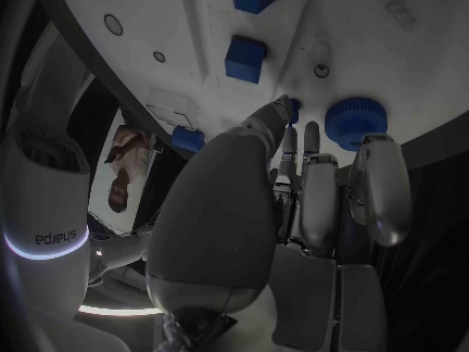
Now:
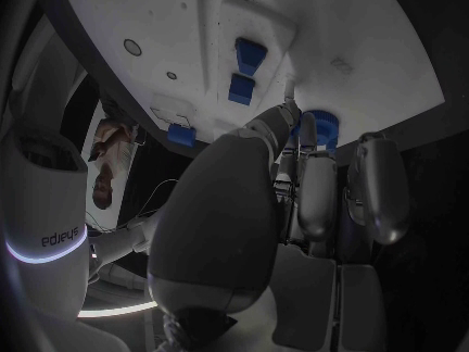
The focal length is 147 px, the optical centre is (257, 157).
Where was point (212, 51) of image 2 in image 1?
[203, 9]
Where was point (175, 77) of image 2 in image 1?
[163, 59]
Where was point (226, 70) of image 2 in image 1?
[220, 30]
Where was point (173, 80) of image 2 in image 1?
[161, 64]
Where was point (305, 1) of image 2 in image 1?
out of view
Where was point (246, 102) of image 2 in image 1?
[253, 80]
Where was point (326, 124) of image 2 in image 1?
[369, 116]
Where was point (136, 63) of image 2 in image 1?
[122, 47]
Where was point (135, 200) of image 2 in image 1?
[152, 206]
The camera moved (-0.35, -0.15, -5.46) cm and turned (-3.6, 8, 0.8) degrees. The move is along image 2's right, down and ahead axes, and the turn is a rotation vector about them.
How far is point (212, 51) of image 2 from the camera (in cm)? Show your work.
Same point in image 1: (203, 9)
Lens distortion: too large to triangulate
Estimated depth ≈ 11.4 cm
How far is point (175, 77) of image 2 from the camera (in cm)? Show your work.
Same point in image 1: (163, 59)
Lens distortion: too large to triangulate
Estimated depth ≈ 13.9 cm
